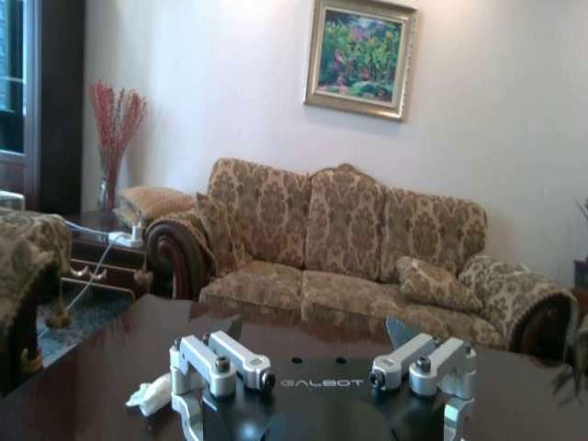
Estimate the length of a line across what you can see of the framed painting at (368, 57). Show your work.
Actual size ~ 76.4 cm
Opposite edges: (311, 50), (410, 63)
Size in pixels = sqrt((410 - 311)**2 + (63 - 50)**2) = 100 px
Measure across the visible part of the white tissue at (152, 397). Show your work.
Actual size ~ 6.6 cm
Opposite edges: (144, 383), (159, 409)
Size in pixels = sqrt((159 - 144)**2 + (409 - 383)**2) = 30 px
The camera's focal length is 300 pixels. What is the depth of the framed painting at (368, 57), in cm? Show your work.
Distance from the camera = focal length * actual size / size in pixels = 300 * 76.4 / 100 = 229.2 cm
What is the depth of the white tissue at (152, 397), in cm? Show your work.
Distance from the camera = focal length * actual size / size in pixels = 300 * 6.6 / 30 = 66.0 cm
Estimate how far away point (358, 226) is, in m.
2.085
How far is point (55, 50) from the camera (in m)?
2.051
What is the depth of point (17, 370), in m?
1.053
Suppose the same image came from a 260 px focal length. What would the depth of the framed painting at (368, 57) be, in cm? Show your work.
Distance from the camera = focal length * actual size / size in pixels = 260 * 76.4 / 100 = 198.6 cm
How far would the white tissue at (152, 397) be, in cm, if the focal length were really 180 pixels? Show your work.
Distance from the camera = focal length * actual size / size in pixels = 180 * 6.6 / 30 = 39.6 cm
